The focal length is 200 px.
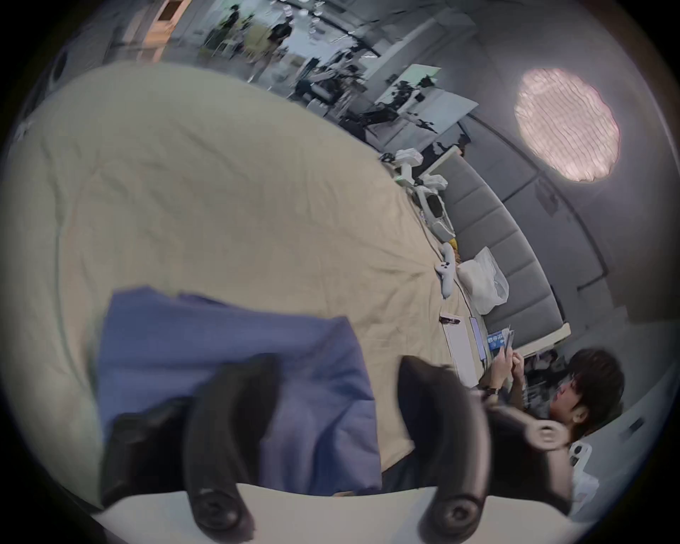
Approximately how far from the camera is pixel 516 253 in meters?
0.674

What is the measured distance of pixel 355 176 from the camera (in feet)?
1.780

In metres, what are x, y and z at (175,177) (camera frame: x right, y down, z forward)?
(-0.208, -0.120, 0.178)

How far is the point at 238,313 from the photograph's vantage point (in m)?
0.160

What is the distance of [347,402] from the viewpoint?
0.182 metres

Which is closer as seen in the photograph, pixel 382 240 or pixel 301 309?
pixel 301 309

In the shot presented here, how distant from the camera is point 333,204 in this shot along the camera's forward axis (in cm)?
37.3

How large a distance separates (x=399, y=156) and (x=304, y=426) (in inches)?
41.88

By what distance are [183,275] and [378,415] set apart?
26.1 cm

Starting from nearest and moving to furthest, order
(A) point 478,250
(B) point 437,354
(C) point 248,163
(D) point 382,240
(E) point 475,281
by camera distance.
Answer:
(C) point 248,163, (B) point 437,354, (D) point 382,240, (E) point 475,281, (A) point 478,250

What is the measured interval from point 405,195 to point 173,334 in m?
0.893

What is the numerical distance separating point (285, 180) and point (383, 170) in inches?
25.76

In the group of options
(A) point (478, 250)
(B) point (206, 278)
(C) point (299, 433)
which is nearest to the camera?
(C) point (299, 433)

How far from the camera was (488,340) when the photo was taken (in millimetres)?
678

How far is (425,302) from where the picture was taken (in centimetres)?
42.3

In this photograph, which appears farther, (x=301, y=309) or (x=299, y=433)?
(x=301, y=309)

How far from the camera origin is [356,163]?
2.044ft

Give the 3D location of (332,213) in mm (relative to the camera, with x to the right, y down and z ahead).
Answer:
(-14, -108, 355)

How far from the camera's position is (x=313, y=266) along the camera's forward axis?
10.20 inches

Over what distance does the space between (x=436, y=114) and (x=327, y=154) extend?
3.054 metres

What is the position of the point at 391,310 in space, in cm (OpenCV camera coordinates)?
(8.5, 6.3, 32.3)

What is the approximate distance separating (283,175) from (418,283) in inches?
14.41

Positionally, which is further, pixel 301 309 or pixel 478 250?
pixel 478 250
